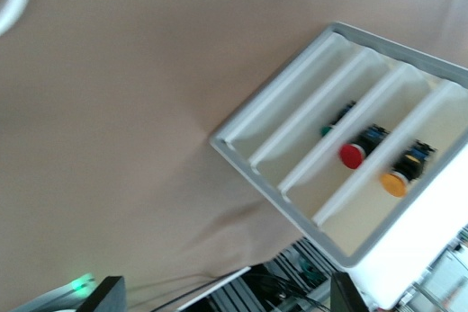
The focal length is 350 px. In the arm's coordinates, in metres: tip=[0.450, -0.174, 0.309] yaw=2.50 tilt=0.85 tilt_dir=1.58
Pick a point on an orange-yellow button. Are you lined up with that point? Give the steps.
Orange-yellow button: pixel (393, 182)
Going straight down, the gripper lands at: (68, 50)
Error right in the picture ~ 0.292 m
Error up in the picture ~ -0.184 m
Picture right, in the arm's axes = (cos(yaw), sin(yaw)) = (cos(2.50), sin(2.50)) = (-0.801, 0.598)
Picture up, in the arm's axes = (-sin(yaw), cos(yaw)) = (-0.598, -0.801)
Move = error right * picture right + error up * picture up = 0.292 * (-0.801, 0.598) + (-0.184) * (-0.598, -0.801) = (-0.124, 0.322) m
Goal = tip + move = (0.450, -0.174) + (-0.124, 0.322) = (0.326, 0.148) m
Distance to move = sqrt((-0.124)**2 + 0.322**2) = 0.345 m
Lined up (within 0.02 m)? 0.345 >= 0.02, so no
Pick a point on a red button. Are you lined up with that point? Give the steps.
Red button: pixel (351, 156)
Going straight down, the gripper lands at: (68, 50)
Error right in the picture ~ 0.277 m
Error up in the picture ~ -0.174 m
Picture right, in the arm's axes = (cos(yaw), sin(yaw)) = (cos(2.50), sin(2.50)) = (-0.801, 0.598)
Picture up, in the arm's axes = (-sin(yaw), cos(yaw)) = (-0.598, -0.801)
Move = error right * picture right + error up * picture up = 0.277 * (-0.801, 0.598) + (-0.174) * (-0.598, -0.801) = (-0.118, 0.305) m
Goal = tip + move = (0.450, -0.174) + (-0.118, 0.305) = (0.332, 0.131) m
Distance to move = sqrt((-0.118)**2 + 0.305**2) = 0.327 m
Lined up (within 0.02 m)? 0.327 >= 0.02, so no
